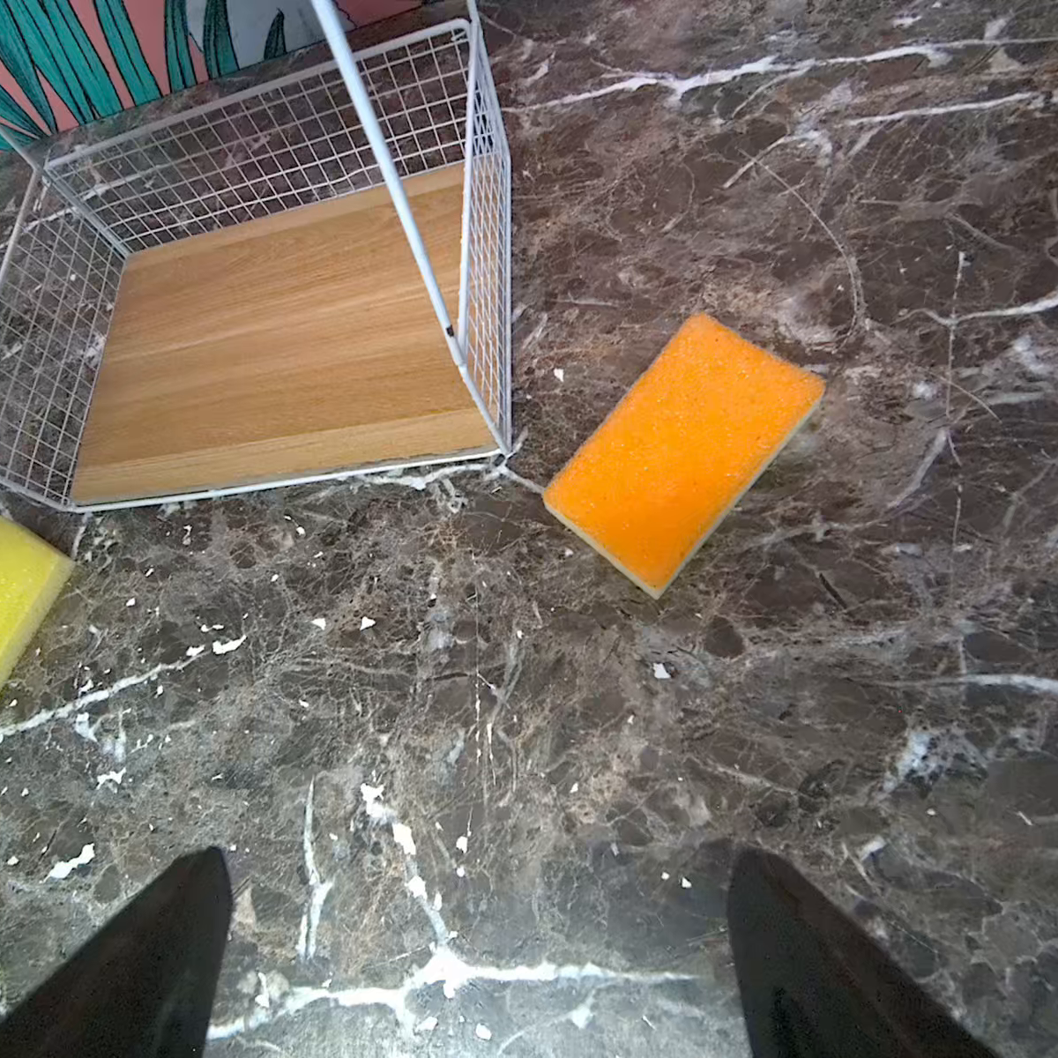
A vertical line starts at the photo's centre and slides sideways. To cross the orange sponge at <718, 402> before reaching a side edge, which way should it slide, left or right?
right

If x were measured rightward from the left edge, which of the orange sponge at <718, 402> and the image centre would have the higher x, the object or the centre?
the object

